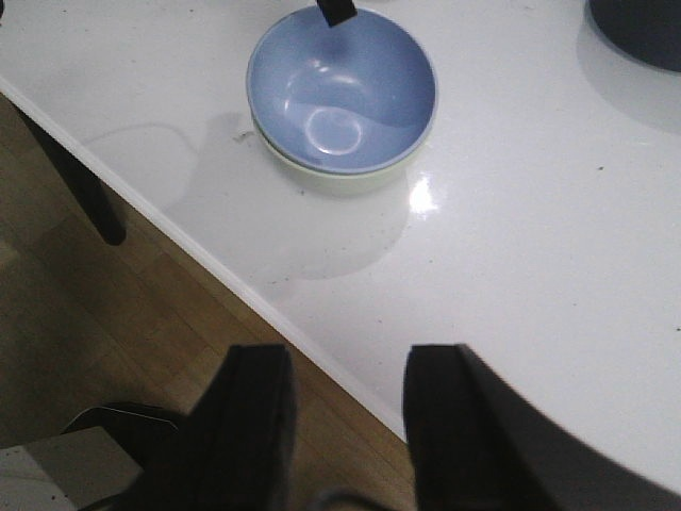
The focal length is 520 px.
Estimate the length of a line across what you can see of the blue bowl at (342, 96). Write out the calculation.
Real size ≈ 13.3 cm
Edges: (247, 85), (435, 97)
Size in pixels = √((435 - 247)² + (97 - 85)²) = 188 px
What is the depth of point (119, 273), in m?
1.188
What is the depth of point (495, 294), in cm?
37.6
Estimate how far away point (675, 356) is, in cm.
35.8
